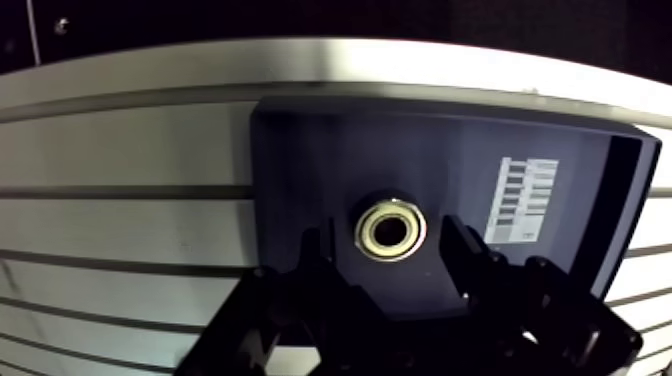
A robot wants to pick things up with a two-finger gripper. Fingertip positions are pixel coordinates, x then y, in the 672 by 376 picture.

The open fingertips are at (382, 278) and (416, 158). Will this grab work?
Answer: Yes

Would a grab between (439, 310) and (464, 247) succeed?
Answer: No

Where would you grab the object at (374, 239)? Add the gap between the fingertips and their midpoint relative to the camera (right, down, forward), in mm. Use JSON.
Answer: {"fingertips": [[327, 239], [441, 203]], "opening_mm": 59, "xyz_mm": [31, 15, 184]}

